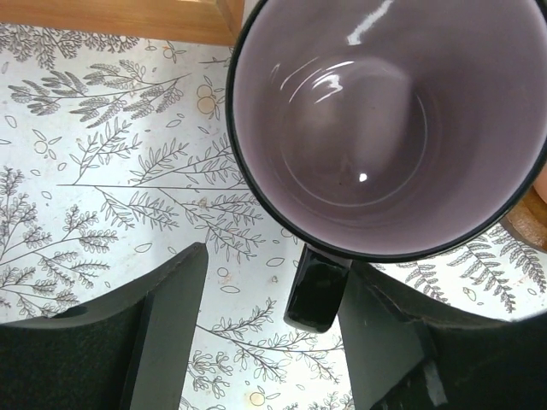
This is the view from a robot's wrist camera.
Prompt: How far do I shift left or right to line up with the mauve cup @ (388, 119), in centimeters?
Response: right by 5

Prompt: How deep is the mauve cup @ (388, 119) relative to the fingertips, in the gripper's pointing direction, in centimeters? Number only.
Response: 3

